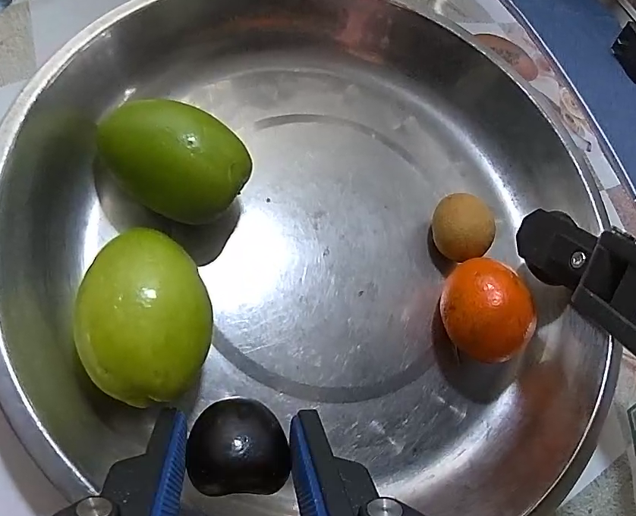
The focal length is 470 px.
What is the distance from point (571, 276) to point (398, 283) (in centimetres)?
6.6

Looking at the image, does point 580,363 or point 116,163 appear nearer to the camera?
point 116,163

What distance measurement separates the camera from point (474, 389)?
16.6cm

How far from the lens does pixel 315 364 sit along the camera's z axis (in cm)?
15.4

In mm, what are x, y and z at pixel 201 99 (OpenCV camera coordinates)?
(-45, -65, 178)

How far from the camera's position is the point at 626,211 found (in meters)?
0.234

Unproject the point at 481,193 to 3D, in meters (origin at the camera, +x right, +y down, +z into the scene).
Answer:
(0.074, -0.029, 0.200)

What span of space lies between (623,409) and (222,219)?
20.7cm

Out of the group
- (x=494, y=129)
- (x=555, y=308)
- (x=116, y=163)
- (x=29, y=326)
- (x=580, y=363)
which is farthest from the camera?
(x=494, y=129)

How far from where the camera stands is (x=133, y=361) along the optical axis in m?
0.107

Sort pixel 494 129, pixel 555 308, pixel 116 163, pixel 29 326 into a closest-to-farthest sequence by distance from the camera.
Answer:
pixel 29 326
pixel 116 163
pixel 555 308
pixel 494 129

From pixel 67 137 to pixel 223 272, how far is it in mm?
73

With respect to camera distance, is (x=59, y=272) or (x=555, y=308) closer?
(x=59, y=272)

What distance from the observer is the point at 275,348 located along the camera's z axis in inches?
5.98

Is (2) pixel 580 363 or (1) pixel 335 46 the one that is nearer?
(2) pixel 580 363

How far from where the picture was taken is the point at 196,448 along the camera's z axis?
106 millimetres

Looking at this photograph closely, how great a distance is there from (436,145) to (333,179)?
0.056 m

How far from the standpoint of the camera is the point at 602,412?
0.141 meters

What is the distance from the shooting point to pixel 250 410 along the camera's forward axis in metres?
0.113

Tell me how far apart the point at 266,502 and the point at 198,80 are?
16.0 cm

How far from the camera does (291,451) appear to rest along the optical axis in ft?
0.365

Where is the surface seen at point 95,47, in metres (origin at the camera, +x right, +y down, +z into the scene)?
(-0.077, -0.079, 0.143)

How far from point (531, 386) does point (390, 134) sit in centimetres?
11.9
